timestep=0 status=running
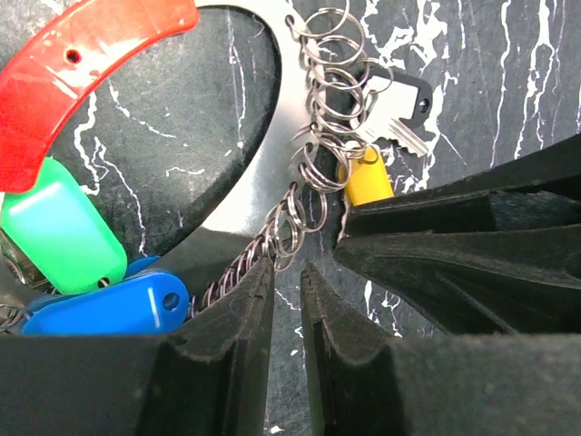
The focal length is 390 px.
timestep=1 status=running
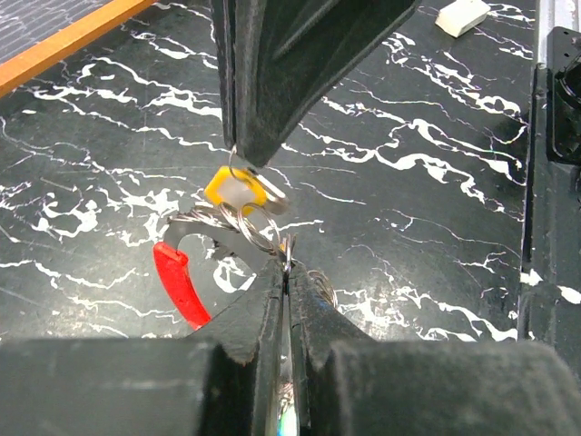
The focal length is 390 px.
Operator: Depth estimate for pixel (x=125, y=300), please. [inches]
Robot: Roughly 10.1 inches
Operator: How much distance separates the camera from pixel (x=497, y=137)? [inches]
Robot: Roughly 14.3 inches
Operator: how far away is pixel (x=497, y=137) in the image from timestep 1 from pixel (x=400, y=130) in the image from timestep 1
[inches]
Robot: Roughly 3.7 inches
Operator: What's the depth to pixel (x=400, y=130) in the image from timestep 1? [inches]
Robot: Roughly 13.9 inches
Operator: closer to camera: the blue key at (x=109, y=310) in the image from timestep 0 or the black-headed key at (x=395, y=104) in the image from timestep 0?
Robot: The blue key
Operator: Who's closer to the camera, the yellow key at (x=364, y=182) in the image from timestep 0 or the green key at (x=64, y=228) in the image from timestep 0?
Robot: The green key
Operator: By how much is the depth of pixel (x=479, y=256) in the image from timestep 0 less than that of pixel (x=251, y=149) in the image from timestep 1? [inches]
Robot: 1.1 inches
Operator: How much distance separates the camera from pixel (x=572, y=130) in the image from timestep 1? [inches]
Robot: Roughly 14.5 inches
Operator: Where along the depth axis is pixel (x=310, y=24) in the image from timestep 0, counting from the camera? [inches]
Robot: Roughly 5.7 inches
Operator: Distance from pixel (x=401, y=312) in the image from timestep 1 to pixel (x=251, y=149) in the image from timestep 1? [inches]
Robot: Roughly 7.5 inches
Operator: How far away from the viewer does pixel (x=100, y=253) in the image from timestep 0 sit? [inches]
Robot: Roughly 4.7 inches
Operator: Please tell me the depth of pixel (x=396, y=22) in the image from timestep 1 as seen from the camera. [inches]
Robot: Roughly 5.0 inches
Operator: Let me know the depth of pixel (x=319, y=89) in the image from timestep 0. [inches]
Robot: Roughly 6.0 inches
